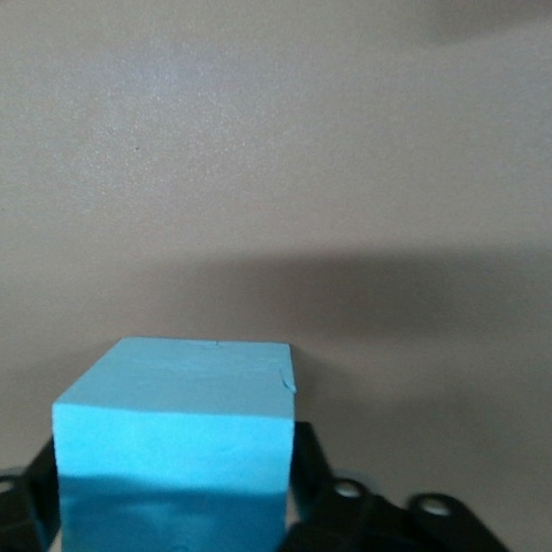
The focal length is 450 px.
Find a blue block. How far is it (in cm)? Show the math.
Pixel: (175, 430)
Edge pixels: (55, 445), (291, 445)
Span in the image = 291 − 55 = 236 px
Actual span ≈ 6.3 cm
Distance = focal length × actual span ÷ span in the image = 450 × 6.3 ÷ 236 = 12.0 cm
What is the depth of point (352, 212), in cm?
15.9
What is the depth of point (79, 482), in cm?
12.1
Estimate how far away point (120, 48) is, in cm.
16.2
